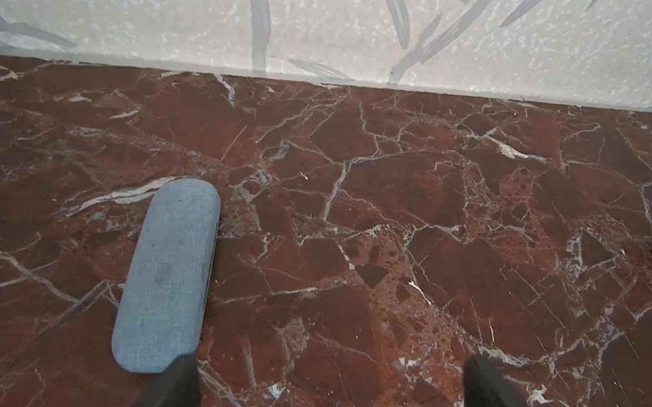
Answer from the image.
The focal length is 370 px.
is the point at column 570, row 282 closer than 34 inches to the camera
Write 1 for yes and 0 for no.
1

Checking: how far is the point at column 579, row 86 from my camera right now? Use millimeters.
586

